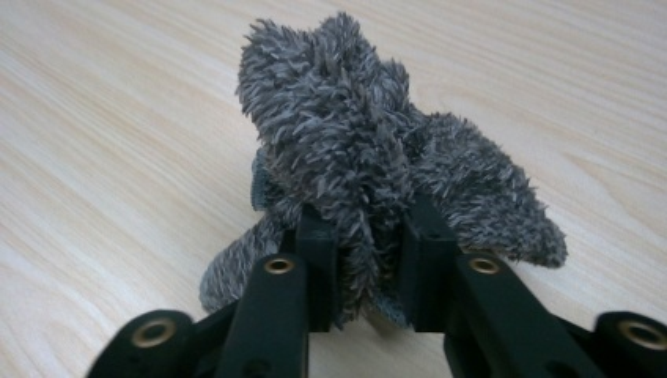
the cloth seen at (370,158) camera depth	7.8 cm
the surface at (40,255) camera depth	14.7 cm
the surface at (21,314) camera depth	13.6 cm
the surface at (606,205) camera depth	15.8 cm
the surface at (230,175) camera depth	16.6 cm
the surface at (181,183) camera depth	16.4 cm
